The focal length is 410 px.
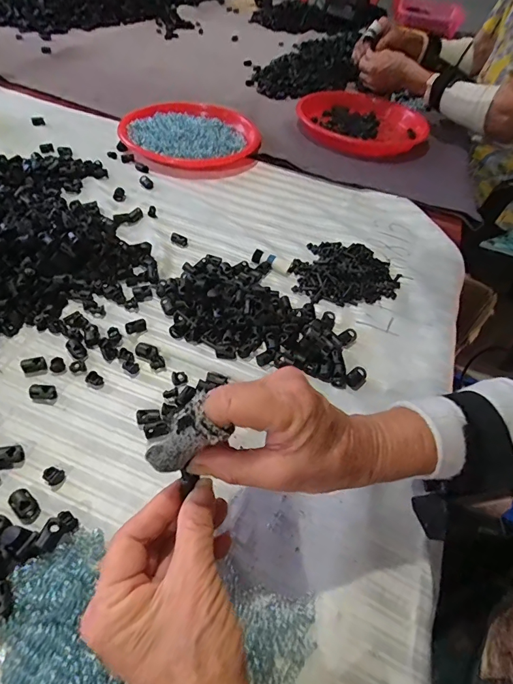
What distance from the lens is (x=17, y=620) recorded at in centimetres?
24.6

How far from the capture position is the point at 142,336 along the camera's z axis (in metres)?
0.404

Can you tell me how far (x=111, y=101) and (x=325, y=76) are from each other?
1.398 ft

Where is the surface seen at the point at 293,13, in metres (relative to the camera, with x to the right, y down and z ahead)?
(0.095, -0.851, 1.057)

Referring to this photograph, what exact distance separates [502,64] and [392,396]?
0.489 m

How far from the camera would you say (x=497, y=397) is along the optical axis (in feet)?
0.942

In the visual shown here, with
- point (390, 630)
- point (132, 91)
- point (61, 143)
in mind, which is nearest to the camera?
point (390, 630)

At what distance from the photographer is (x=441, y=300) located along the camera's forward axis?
47.0 cm

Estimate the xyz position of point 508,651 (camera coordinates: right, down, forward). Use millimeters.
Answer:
(159, 195, 258)

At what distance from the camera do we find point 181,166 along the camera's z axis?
0.617m

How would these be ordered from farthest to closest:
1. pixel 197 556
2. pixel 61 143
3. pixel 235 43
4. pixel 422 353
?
pixel 235 43
pixel 61 143
pixel 422 353
pixel 197 556

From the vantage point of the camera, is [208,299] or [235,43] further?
[235,43]

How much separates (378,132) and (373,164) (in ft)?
0.241

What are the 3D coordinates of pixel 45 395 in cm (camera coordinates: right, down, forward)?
(-18.2, 4.6, 35.1)

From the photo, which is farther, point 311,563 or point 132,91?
point 132,91

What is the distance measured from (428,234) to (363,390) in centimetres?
27.3

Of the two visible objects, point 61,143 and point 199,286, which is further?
point 61,143

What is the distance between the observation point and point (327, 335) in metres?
0.416

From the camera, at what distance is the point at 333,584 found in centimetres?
28.5

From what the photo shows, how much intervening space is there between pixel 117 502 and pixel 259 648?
5.44 inches

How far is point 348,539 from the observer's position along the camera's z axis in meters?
0.305

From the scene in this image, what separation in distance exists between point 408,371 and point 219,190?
14.82 inches

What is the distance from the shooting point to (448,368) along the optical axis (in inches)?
16.11
